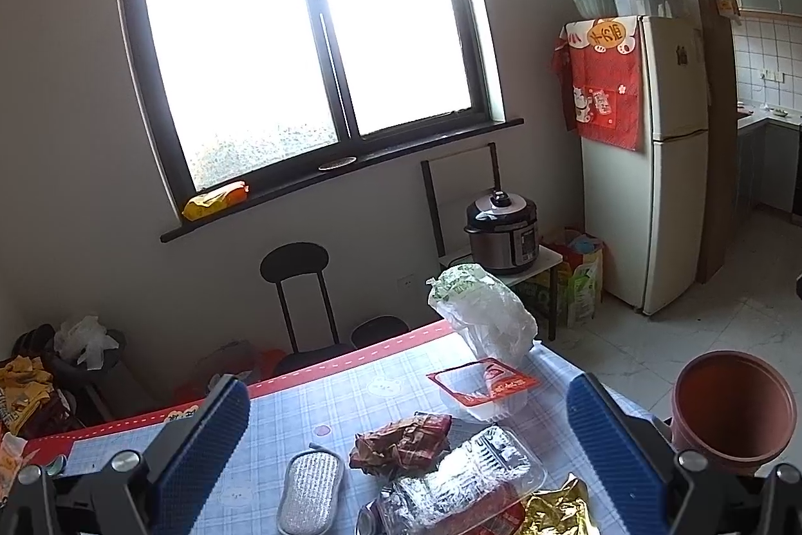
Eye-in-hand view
With a depth crop keeping only points closer than some threshold, which of the red-brown snack wrapper @ x=403, y=438 or the pressure cooker could be kept while the other is removed?
the red-brown snack wrapper
If a pan meant to centre the white fridge @ x=640, y=158 went the right way but far too far, which edge of the view would the white fridge @ x=640, y=158 drift toward, left or right?
left
